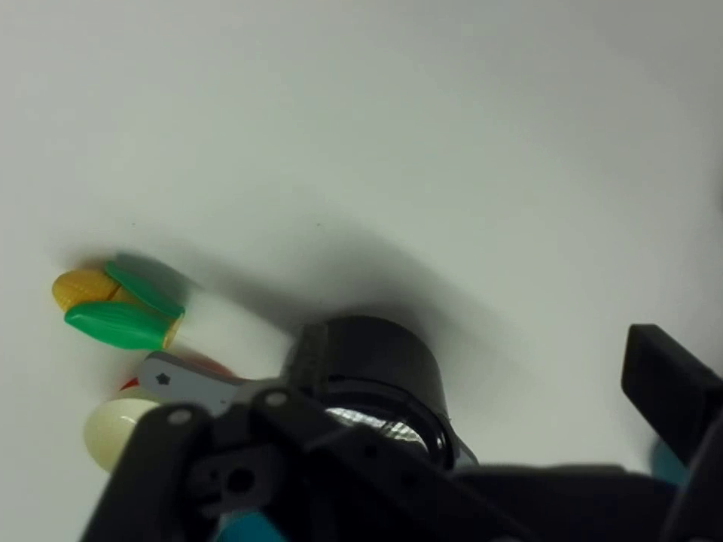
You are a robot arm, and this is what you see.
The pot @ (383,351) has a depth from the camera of 32 centimetres.
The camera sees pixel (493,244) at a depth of 34 centimetres.
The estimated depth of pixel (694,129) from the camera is 31 centimetres.
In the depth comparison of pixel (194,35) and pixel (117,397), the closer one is pixel (194,35).
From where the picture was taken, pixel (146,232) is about 34 centimetres away.
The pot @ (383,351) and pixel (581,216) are 15 centimetres apart.
